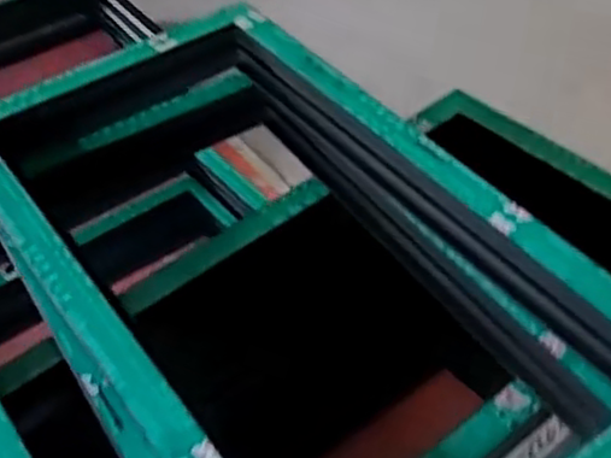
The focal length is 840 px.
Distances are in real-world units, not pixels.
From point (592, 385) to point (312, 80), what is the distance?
0.563 meters

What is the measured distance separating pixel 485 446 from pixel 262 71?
25.71 inches

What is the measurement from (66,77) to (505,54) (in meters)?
1.661

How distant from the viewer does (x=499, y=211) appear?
0.952m

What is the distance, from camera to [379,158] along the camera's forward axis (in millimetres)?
1098

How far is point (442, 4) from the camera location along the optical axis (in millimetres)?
2707

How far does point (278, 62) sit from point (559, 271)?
52.2 cm

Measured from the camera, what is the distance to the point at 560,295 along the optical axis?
34.80 inches

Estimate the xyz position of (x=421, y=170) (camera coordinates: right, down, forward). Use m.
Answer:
(0.142, -0.068, 1.031)

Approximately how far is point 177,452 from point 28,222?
14.76 inches

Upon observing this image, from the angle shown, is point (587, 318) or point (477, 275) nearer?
point (587, 318)

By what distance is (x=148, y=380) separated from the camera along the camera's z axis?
818mm

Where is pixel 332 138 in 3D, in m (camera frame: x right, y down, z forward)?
(0.038, -0.121, 1.173)

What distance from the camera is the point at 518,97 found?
101.13 inches

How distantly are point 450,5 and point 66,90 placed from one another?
1.767m

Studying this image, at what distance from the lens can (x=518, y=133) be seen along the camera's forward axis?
4.059 feet

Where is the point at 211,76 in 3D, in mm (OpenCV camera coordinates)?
(-140, -226, 1318)

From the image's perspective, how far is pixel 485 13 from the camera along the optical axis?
2661 mm

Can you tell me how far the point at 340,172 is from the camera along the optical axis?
1.195 meters
